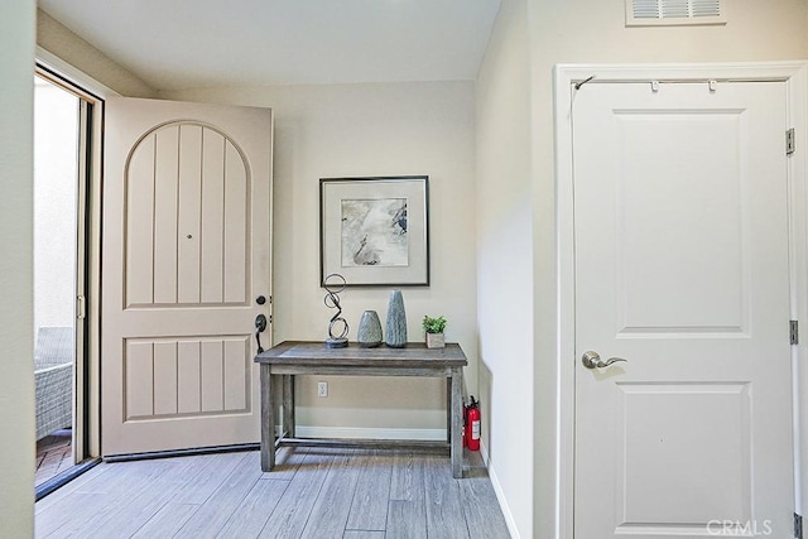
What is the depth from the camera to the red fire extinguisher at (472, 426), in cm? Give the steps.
Edge pixels: (472, 395), (472, 451)
True size across the line of sight: about 39.2 cm
Size in the image = 451 - 395 = 56 px
Focal length: about 390 px
Distance from the camera = focal length * true size / size in the image = 390 * 39.2 / 56 = 273.0 cm
